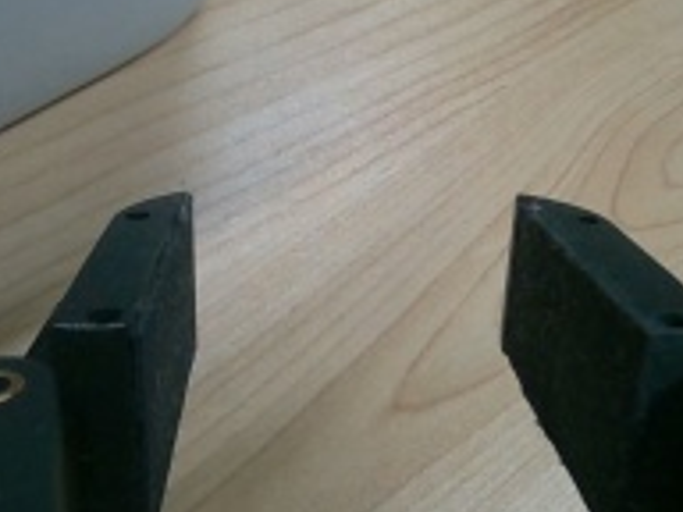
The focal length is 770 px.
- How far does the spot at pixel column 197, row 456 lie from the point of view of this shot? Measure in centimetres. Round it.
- 14 cm.
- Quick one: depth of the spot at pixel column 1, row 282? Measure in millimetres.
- 144 mm.
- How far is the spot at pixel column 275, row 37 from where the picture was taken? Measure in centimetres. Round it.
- 19 cm.
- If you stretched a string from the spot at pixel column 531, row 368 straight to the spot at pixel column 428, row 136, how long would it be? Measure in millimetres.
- 100 mm.
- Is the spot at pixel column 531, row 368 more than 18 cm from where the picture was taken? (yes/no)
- No.
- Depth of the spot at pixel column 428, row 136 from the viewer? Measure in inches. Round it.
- 7 in.
